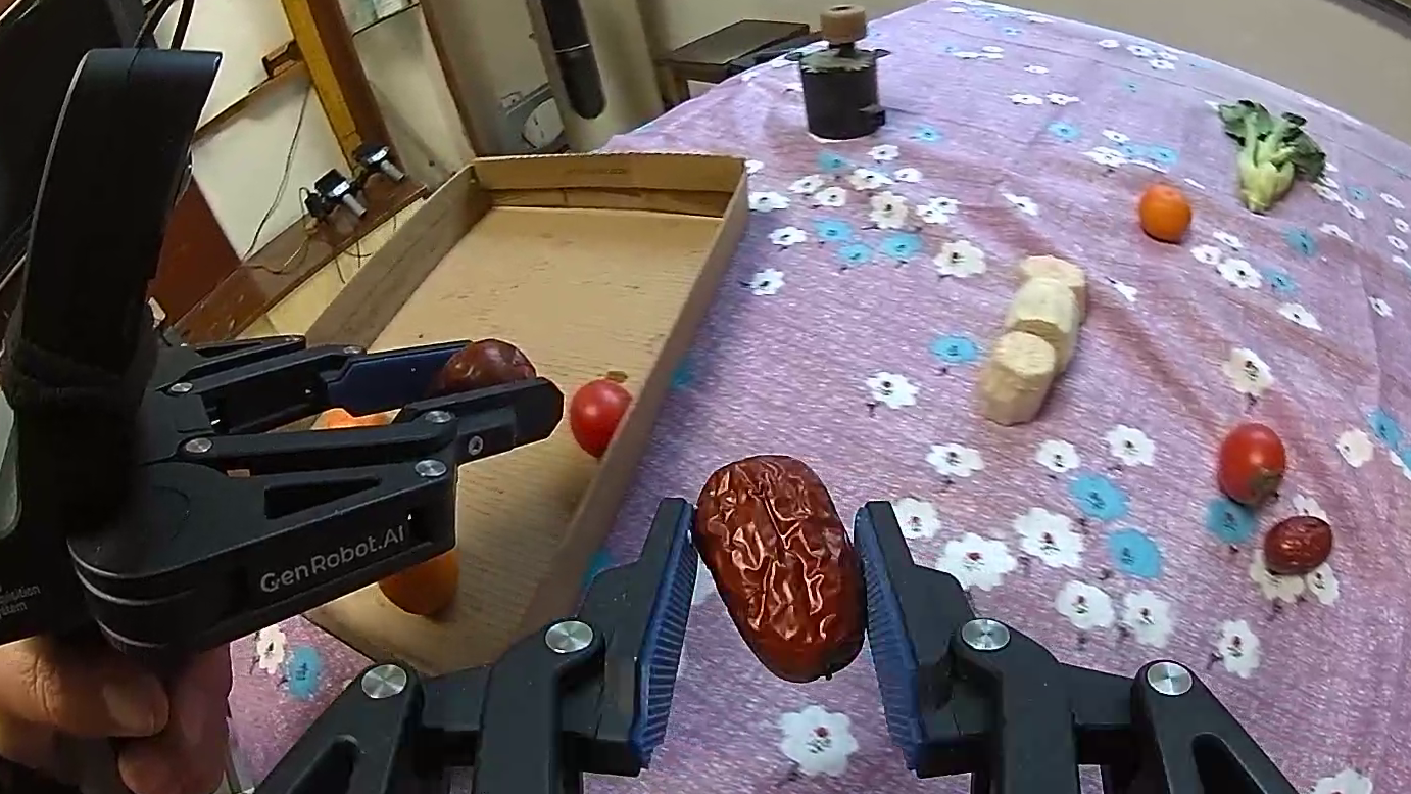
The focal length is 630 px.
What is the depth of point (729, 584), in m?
0.106
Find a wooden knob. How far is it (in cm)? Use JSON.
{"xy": [842, 22], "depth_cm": 39.1}
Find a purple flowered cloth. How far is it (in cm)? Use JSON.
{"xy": [995, 170], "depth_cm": 35.4}
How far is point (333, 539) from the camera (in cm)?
8.8
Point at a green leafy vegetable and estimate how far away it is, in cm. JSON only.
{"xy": [1278, 151], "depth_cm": 32.1}
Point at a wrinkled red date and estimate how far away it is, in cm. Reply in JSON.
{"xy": [774, 544], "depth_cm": 10.7}
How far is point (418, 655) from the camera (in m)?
0.190
